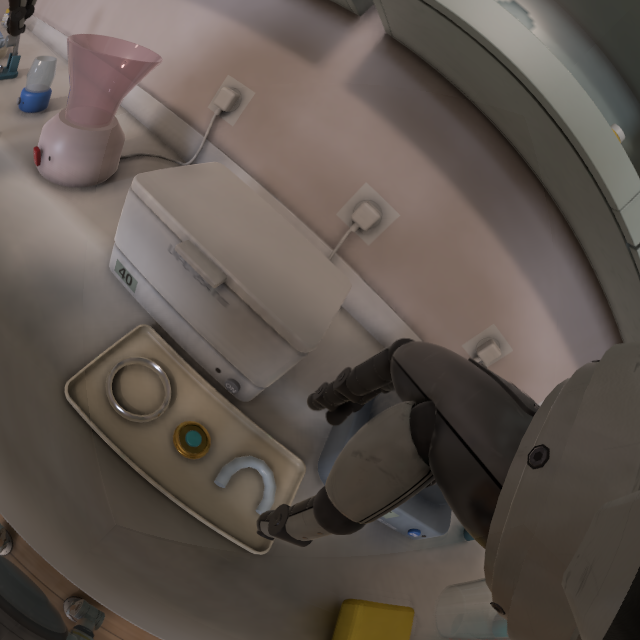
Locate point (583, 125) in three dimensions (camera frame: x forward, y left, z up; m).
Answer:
(0.154, -0.234, 0.173)

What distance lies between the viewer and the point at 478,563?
38.3cm

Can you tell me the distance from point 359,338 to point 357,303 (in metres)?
0.066

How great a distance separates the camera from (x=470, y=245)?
44.6 centimetres

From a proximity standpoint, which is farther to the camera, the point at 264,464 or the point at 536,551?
the point at 264,464

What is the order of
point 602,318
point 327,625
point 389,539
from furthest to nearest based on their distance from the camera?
point 602,318 → point 389,539 → point 327,625

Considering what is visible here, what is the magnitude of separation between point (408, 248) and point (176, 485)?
469 mm

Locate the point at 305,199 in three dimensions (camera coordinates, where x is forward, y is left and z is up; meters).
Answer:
(0.501, 0.025, 0.211)

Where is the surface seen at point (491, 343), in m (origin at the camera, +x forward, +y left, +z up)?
(0.495, -0.316, -0.043)

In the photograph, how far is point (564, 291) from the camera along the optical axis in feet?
1.362

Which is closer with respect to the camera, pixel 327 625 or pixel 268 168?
pixel 327 625

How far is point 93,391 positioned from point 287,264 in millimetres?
227

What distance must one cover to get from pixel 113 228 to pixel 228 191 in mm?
176

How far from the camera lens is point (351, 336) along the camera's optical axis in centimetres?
53.8

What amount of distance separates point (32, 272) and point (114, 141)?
22.9 cm

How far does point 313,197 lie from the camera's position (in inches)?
19.49

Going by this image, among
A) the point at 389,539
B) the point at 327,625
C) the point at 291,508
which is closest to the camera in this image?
the point at 291,508

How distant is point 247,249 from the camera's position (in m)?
0.271

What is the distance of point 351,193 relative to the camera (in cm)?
47.1

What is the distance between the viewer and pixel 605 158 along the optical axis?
15.8cm

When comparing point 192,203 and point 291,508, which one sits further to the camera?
point 192,203

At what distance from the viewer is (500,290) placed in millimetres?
462

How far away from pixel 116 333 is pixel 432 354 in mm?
302
